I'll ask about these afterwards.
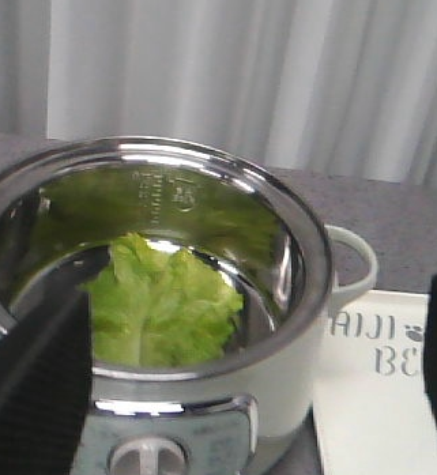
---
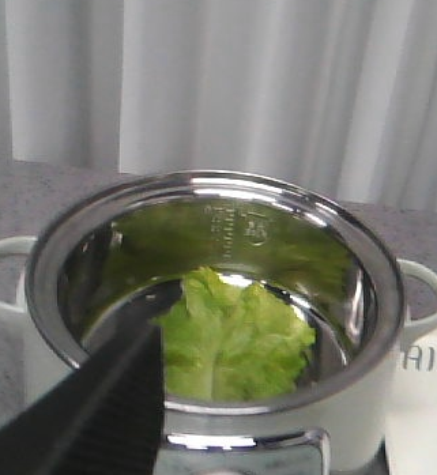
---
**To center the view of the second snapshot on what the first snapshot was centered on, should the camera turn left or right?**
Right

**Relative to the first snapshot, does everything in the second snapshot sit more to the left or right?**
Right

